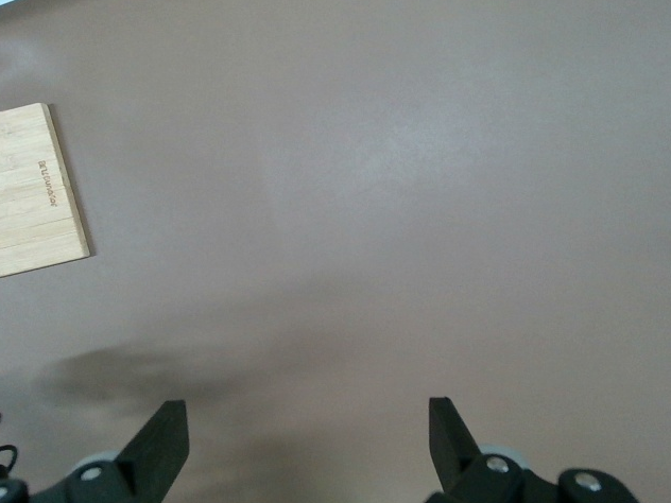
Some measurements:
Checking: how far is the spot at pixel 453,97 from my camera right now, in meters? About 0.601 m.
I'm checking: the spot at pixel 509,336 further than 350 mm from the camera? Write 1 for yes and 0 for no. 1
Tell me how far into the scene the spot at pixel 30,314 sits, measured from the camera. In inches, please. I'd say 25.8 in.
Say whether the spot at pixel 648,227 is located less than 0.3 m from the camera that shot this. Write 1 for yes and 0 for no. 0
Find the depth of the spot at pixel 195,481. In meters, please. Around 0.676 m.
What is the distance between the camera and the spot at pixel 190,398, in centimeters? About 66.2 cm from the camera.
